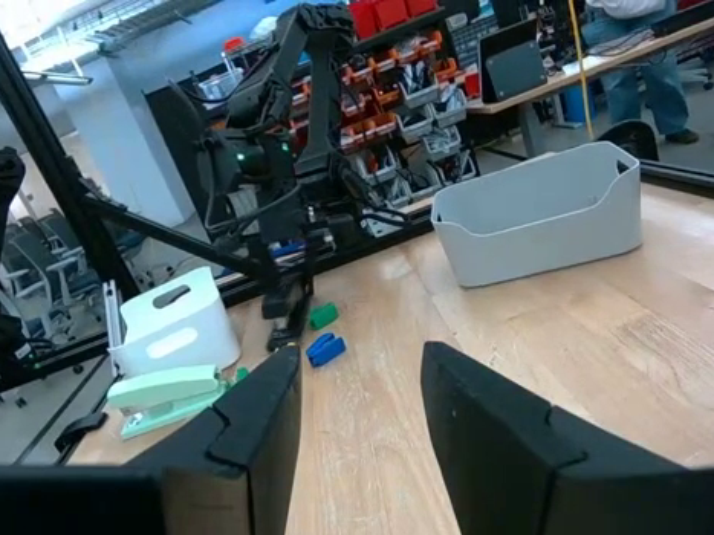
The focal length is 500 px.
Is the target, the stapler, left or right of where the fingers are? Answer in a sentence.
Aligning the TCP with the stapler requires a shift to the left.
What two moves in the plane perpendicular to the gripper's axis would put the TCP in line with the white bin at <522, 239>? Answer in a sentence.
To center the white bin at <522, 239> on the tool axis, the gripper moves 7.6 inches to the right and 3.1 inches down.
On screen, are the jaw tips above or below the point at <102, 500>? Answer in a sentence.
The jaw tips appear above the point at <102, 500> in the picture.
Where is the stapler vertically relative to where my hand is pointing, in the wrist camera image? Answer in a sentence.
To line the gripper up with the stapler in its own frame, it must move 9.2 inches down.
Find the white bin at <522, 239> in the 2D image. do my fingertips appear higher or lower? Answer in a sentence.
In the 2D image, the fingertips appear lower than the white bin at <522, 239>.
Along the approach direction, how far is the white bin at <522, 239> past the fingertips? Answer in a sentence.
The approach-axis offset between the TCP and the white bin at <522, 239> is 14.6 inches.
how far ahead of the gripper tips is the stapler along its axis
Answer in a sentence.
The forward distance from the fingertips along the approach axis to the stapler is 13.0 inches.
